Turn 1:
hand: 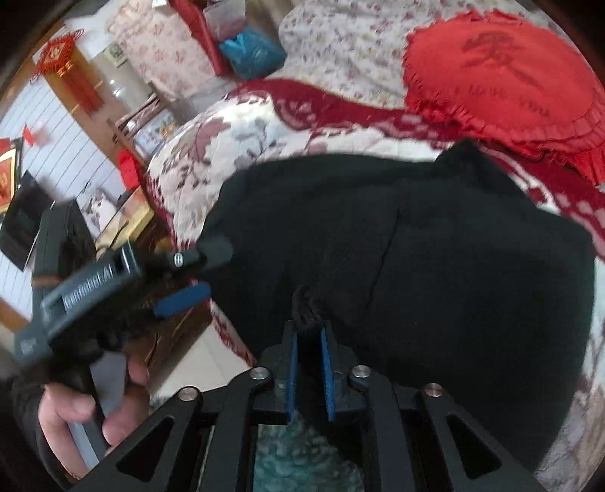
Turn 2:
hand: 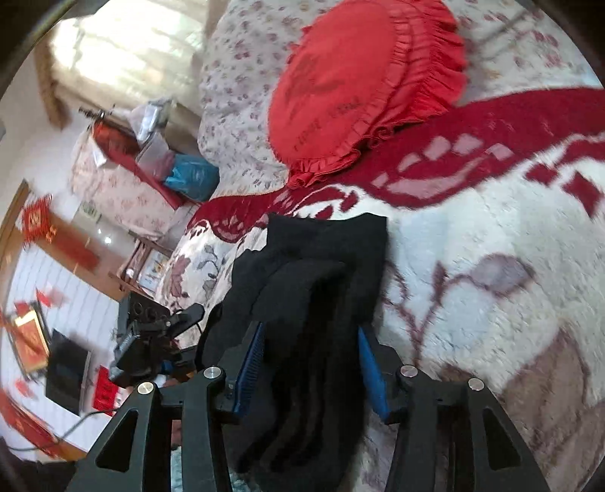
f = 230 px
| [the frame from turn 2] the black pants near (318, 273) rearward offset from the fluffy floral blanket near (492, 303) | 56 millimeters |
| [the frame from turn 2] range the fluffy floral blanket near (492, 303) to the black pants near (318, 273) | 89 millimeters |
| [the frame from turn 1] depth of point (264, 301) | 172 millimeters |
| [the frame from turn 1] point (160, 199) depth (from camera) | 422 millimeters |
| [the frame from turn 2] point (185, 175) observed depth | 960 millimeters |
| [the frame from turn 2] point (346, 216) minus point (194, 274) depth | -360 millimeters |
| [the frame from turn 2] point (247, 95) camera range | 538 millimeters |
